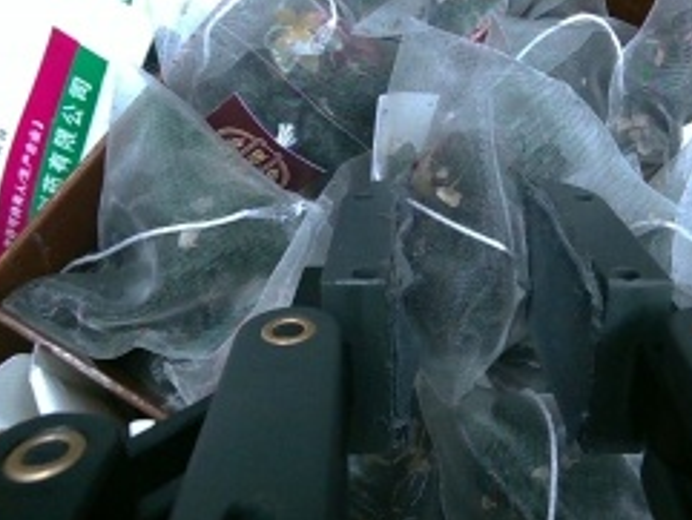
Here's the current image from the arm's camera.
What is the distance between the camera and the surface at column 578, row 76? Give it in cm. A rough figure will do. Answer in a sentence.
In this image, the depth of the surface at column 578, row 76 is roughly 11 centimetres.
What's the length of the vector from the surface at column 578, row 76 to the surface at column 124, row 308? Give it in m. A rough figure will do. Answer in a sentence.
The 3D distance between the surface at column 578, row 76 and the surface at column 124, row 308 comes to 0.09 metres.
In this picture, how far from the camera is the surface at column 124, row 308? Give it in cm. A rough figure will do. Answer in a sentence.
From the viewpoint of this photo, the surface at column 124, row 308 is 10 centimetres away.
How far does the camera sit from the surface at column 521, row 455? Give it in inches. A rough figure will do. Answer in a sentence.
Measured from the camera, the surface at column 521, row 455 is 3 inches away.
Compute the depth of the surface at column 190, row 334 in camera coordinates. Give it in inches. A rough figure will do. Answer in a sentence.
The depth of the surface at column 190, row 334 is 4 inches.
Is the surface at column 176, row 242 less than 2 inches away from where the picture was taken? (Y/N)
N
